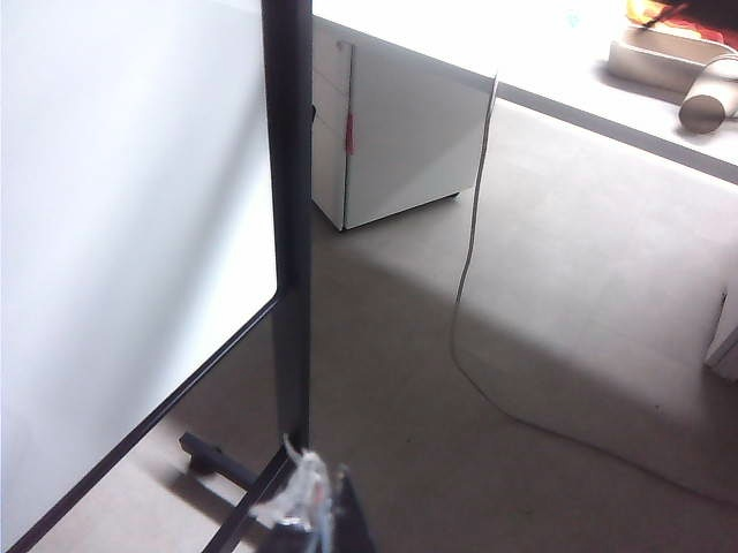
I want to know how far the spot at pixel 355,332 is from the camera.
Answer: 139 cm
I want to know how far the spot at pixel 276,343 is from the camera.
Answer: 63 cm
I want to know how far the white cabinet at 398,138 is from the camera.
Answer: 149 cm
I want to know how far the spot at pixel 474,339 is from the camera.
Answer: 141 cm
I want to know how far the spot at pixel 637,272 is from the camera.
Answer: 166 cm
